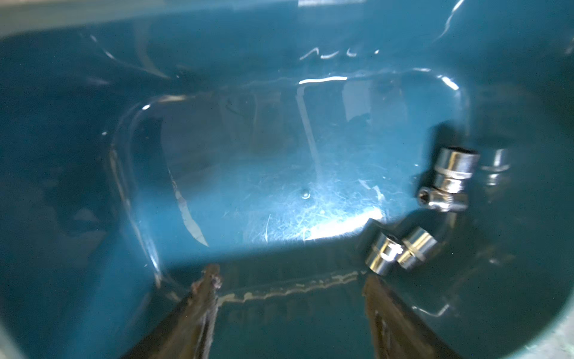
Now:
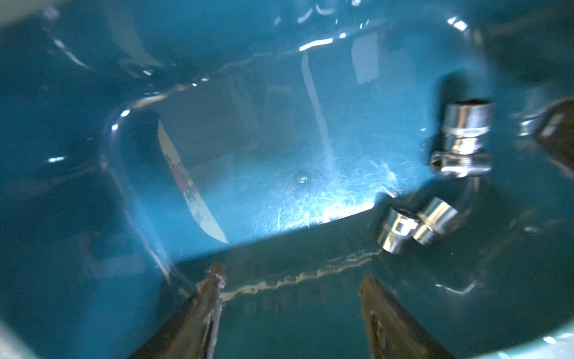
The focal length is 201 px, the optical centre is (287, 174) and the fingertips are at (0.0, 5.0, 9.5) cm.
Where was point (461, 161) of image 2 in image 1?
[445, 198]
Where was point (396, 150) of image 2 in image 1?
[390, 181]
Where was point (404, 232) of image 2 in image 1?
[391, 256]
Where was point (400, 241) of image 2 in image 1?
[386, 263]
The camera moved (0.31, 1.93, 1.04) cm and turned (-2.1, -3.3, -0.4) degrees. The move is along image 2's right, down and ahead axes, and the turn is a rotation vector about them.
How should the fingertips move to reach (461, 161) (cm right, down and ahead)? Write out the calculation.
Match in image 1: (445, 198)
Lens distortion: small, but non-square pixels can throw off triangulation
Depth ≈ 11.8 cm
Right of the camera = (x - centre x) · depth / focal length = (461 - 287) · 11.8 / 201 = 10.2 cm
Down from the camera = (y - centre y) · depth / focal length = (161 - 174) · 11.8 / 201 = -0.8 cm
From the fingertips = (right, down, depth) - fingertips = (10.2, -0.8, 11.8) - (0.0, 5.0, 9.5) = (10.2, -5.8, 2.3) cm
Between the fingers? no
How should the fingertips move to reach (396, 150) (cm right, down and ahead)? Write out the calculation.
Match in image 1: (390, 181)
Lens distortion: small, but non-square pixels can throw off triangulation
Depth ≈ 12.5 cm
Right of the camera = (x - centre x) · depth / focal length = (396 - 287) · 12.5 / 201 = 6.8 cm
Down from the camera = (y - centre y) · depth / focal length = (150 - 174) · 12.5 / 201 = -1.5 cm
From the fingertips = (right, down, depth) - fingertips = (6.8, -1.5, 12.5) - (0.0, 5.0, 9.5) = (6.8, -6.5, 3.0) cm
Between the fingers? no
